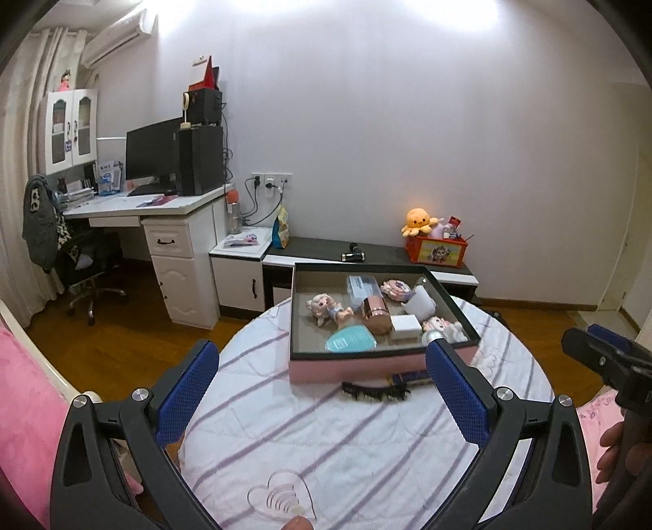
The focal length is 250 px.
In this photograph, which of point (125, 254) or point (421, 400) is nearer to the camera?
point (421, 400)

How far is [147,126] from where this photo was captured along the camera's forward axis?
114.8 cm

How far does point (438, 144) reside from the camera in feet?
4.016

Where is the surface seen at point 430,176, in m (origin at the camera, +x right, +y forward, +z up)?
(0.654, 1.319, 0.542)

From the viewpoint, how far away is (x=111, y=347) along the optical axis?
1.057 metres

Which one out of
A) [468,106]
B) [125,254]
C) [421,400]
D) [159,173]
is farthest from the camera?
[125,254]

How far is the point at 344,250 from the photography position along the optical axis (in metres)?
1.441

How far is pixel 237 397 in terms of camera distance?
278 mm

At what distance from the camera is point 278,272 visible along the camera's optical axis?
129.5 cm

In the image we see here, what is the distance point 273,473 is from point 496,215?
70.20 inches

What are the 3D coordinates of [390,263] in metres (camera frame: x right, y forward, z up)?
(0.387, 1.328, 0.023)

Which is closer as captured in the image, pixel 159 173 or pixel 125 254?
pixel 159 173

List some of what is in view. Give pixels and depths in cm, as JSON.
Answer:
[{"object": "white box", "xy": [406, 326], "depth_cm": 38.6}, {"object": "black comb", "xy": [375, 392], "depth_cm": 29.4}, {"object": "pink-walled tray", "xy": [379, 369], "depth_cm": 31.0}, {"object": "teal oval case", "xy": [351, 339], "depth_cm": 34.0}, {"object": "copper cylinder", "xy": [376, 314], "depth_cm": 38.0}, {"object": "whole round striped table", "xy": [367, 440], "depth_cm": 23.7}]

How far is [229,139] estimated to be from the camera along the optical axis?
4.368ft

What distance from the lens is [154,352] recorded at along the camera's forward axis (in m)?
1.110

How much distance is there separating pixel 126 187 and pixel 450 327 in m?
2.196

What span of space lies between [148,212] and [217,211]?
0.408 m

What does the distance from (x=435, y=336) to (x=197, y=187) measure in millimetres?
1267
